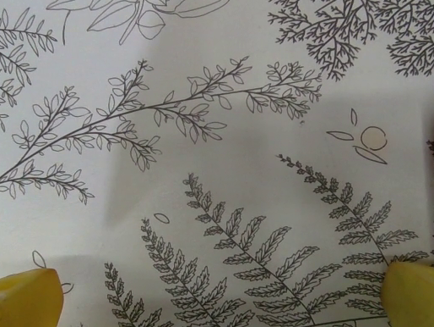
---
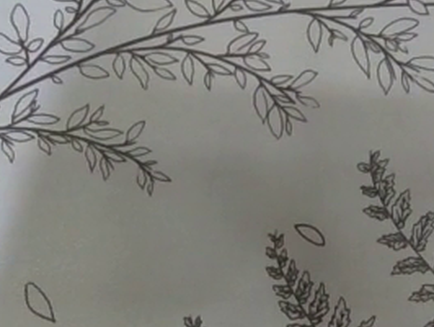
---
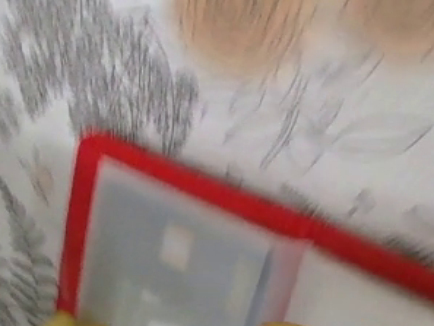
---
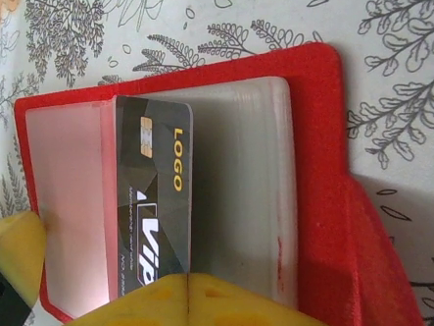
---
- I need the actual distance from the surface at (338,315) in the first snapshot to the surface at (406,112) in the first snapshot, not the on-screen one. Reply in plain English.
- About 0.063m, straight-line.
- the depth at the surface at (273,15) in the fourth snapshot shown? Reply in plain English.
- I'd say 0.096m.
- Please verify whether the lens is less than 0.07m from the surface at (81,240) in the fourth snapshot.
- No.
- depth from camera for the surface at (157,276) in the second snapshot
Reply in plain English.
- Maybe 0.097m.
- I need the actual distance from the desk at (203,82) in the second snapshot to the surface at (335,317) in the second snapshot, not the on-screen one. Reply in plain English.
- Approximately 0.042m.
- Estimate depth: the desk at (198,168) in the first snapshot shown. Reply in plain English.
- Around 0.102m.
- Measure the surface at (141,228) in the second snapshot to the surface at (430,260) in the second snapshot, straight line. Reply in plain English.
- They're about 0.045m apart.
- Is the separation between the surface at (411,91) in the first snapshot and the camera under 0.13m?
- Yes.
